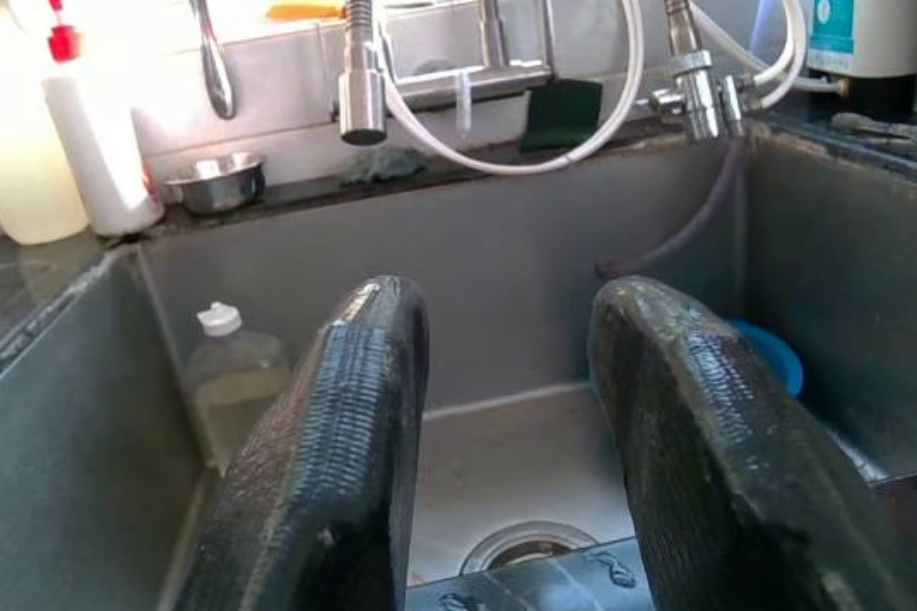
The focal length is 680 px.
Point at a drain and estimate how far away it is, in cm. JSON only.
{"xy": [527, 539], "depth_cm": 49.5}
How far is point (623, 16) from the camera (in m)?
0.599
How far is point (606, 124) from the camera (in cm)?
56.9
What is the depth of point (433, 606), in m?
0.167
